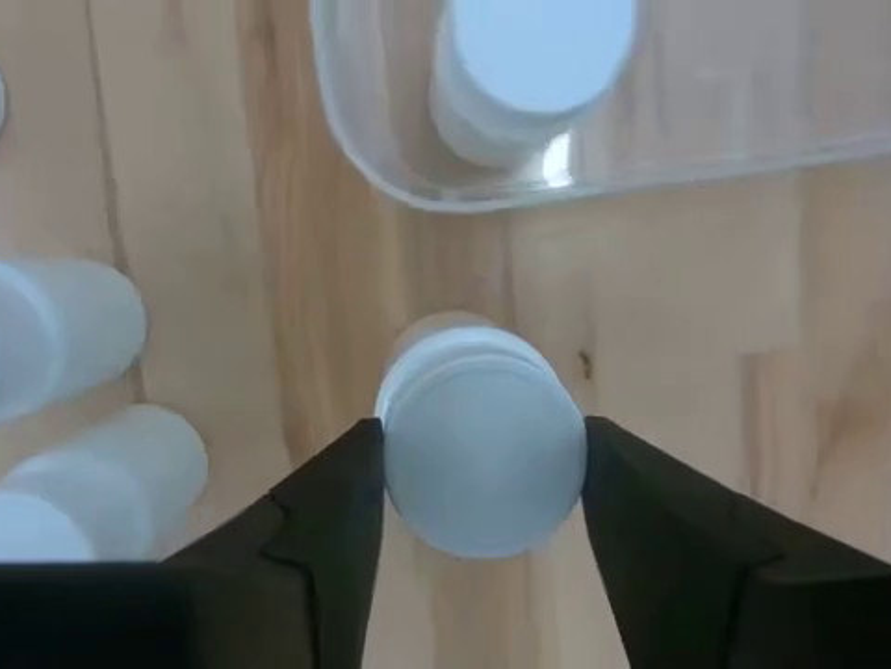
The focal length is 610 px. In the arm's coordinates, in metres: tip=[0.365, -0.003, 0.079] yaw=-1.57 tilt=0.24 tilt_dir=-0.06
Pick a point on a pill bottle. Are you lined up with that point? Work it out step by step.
Pill bottle: pixel (477, 437)
Going straight down, the gripper lands at: (481, 443)
Gap right in the image ≈ -0.002 m
Gap up in the image ≈ 0.002 m
Image right, in the arm's axes = (cos(yaw), sin(yaw)) = (cos(-1.57), sin(-1.57)) = (0.001, -1.000)
Image up, in the arm's axes = (-sin(yaw), cos(yaw)) = (1.000, 0.001)
Move = gap right * image right + gap up * image up = -0.002 * (0.001, -1.000) + 0.002 * (1.000, 0.001) = (0.002, 0.002) m
New position = tip + move = (0.365, -0.003) + (0.002, 0.002) = (0.367, -0.001) m
Distance to move = sqrt(0.002^2 + 0.002^2) = 0.003 m
Lined up (within 0.02 m)? 0.003 < 0.02, so yes
